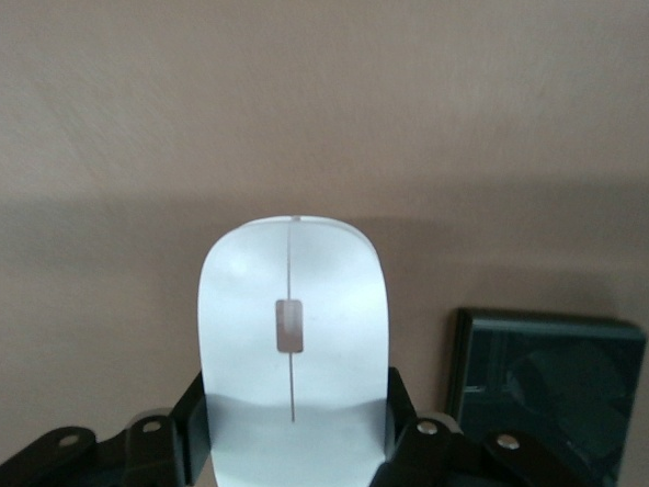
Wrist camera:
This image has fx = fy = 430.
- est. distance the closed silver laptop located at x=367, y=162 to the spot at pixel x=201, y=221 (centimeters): closed silver laptop not found
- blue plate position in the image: not visible
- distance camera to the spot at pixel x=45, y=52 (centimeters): 16
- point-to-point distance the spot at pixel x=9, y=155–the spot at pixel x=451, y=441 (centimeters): 19
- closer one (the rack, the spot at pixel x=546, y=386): not found
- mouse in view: yep
